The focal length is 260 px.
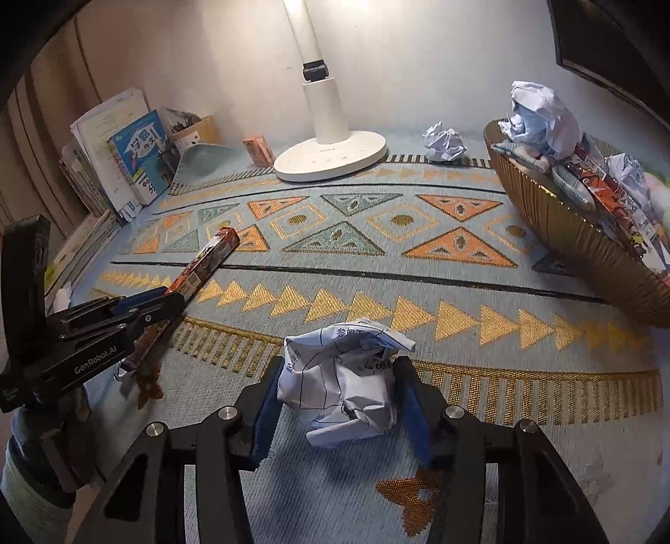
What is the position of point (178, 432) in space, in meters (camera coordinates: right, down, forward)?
(-0.054, 0.047, 0.066)

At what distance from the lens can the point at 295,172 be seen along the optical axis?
0.932 feet

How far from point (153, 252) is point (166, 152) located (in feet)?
1.033

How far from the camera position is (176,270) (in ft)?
0.799

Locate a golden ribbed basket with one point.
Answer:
(586, 251)

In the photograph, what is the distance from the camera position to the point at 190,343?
0.173m

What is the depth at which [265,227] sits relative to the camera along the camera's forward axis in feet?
0.817

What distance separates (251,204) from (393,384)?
0.275 meters

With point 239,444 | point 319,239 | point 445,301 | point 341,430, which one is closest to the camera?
point 239,444

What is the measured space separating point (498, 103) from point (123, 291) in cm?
59.8

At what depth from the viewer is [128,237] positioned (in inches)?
14.77

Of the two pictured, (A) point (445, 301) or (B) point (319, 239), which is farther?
(B) point (319, 239)

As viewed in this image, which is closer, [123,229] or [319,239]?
[319,239]

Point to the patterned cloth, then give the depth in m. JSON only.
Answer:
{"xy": [376, 293], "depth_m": 0.166}

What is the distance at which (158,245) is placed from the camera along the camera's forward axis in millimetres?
301

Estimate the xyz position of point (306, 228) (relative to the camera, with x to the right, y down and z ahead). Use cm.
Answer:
(-2.9, -6.2, 23.0)

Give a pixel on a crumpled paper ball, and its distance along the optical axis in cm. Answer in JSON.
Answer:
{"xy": [341, 385], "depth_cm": 10.0}

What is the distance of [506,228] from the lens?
17.8 cm

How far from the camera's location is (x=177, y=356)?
16.8 cm

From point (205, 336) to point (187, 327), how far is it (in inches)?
1.03
